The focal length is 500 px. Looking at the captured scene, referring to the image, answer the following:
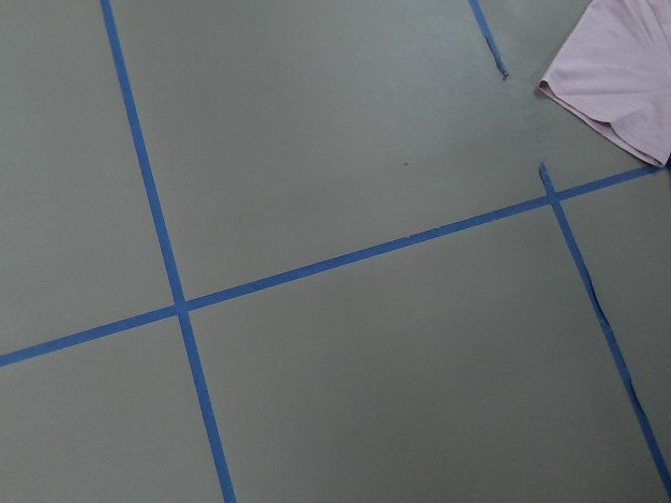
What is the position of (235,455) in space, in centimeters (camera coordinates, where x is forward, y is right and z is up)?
(45.3, -9.1, -18.5)

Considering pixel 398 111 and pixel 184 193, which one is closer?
pixel 184 193

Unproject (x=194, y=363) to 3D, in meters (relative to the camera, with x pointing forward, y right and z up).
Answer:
(0.467, -0.132, -0.104)

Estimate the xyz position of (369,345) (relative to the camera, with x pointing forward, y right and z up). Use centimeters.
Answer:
(48.5, 3.3, -9.2)

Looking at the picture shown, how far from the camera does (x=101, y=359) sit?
18.12 inches

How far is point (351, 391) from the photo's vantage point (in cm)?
47.4

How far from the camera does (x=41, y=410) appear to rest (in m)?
0.45

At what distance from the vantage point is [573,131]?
55.5 cm

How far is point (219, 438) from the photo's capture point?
0.46 meters

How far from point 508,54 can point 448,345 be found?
0.34 meters

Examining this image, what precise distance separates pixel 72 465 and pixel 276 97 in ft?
1.32

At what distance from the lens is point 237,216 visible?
501 mm

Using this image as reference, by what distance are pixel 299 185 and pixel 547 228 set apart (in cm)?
26.5

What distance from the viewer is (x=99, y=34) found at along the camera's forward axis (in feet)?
1.73

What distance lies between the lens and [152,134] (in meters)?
0.51

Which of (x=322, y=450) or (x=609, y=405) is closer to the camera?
(x=322, y=450)

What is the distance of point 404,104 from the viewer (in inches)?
21.40

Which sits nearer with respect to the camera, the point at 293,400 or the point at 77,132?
the point at 293,400

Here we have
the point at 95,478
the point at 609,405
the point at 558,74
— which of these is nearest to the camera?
the point at 95,478

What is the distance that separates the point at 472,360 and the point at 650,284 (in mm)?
214

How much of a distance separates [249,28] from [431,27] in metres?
0.20

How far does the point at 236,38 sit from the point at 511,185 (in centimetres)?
33.7

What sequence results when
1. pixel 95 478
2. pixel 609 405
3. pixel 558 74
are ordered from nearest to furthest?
pixel 95 478 → pixel 609 405 → pixel 558 74
